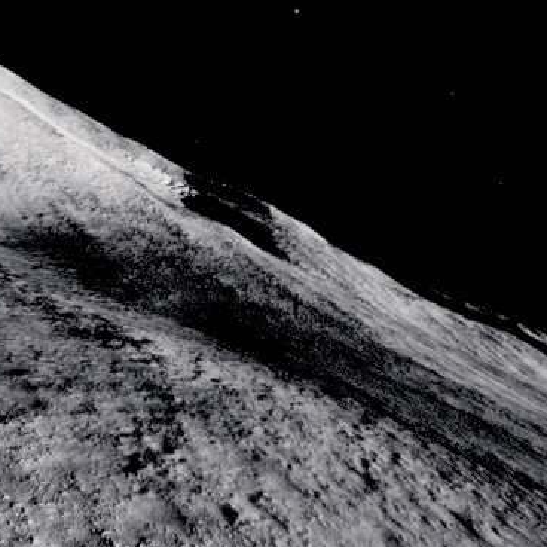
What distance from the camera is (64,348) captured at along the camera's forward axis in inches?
581

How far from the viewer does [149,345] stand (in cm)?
2312

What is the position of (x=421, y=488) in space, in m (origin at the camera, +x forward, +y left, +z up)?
(14.95, -4.98, -7.29)

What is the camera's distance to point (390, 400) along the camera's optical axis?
35.8 meters

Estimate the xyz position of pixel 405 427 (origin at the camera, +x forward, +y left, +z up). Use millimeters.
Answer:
(26613, -7739, -9174)

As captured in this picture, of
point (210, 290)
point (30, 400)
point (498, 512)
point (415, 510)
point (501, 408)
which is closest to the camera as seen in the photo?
point (30, 400)

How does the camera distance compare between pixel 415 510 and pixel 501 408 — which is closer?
pixel 415 510

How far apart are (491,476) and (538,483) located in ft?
15.4

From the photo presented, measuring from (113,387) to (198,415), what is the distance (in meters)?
2.41

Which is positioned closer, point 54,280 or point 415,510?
point 415,510

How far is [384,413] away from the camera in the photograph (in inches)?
1143

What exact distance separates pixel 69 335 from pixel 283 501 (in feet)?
37.1

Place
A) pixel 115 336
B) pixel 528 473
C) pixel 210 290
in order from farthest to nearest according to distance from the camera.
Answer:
pixel 210 290, pixel 528 473, pixel 115 336

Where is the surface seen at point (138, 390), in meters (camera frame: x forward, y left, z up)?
(13.29, 3.80, -3.41)

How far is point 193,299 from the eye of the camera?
6290cm

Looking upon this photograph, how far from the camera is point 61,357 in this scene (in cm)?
1346

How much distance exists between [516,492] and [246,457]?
15704mm

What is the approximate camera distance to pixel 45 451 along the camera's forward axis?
7361mm

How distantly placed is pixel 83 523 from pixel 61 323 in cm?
1486

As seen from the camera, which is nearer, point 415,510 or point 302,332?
point 415,510

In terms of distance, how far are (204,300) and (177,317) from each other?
13.8 metres

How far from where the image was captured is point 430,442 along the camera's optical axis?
81.3 ft

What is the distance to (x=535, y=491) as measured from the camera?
21724 mm
